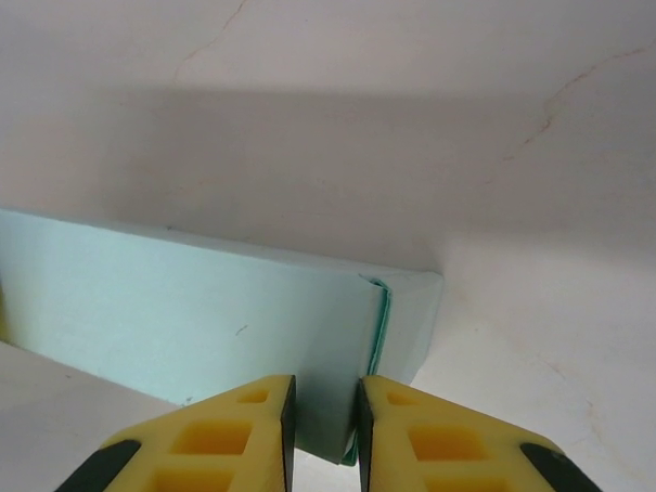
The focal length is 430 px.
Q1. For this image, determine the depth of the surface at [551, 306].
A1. Around 6.6 in.

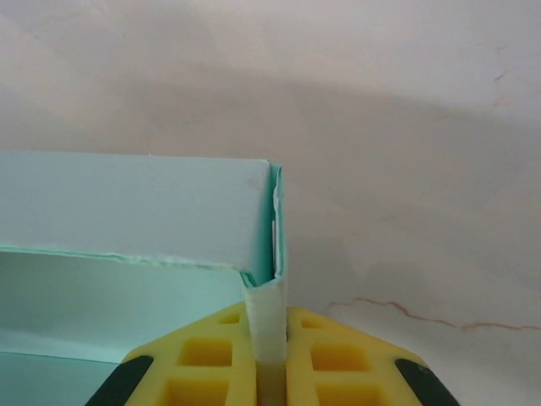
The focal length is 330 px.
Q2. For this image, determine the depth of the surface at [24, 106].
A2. Around 9.3 in.

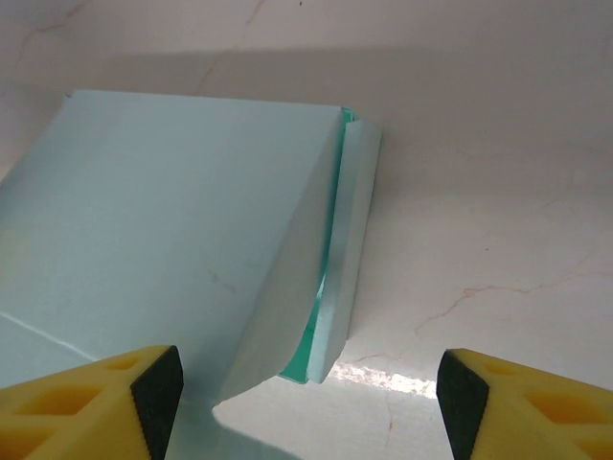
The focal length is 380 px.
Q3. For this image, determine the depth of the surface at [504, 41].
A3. Around 5.6 in.

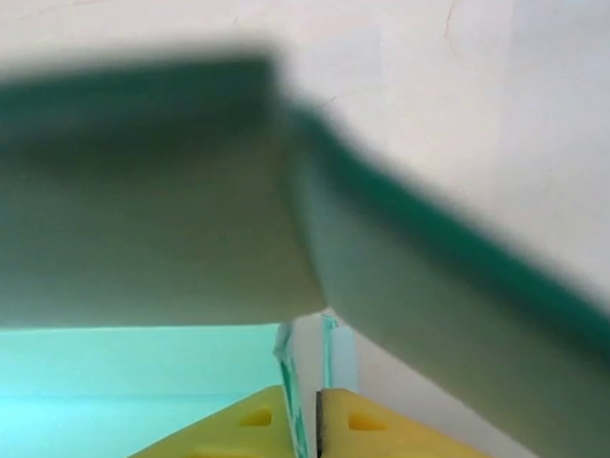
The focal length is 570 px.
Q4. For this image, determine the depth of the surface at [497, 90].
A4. Around 9.8 in.

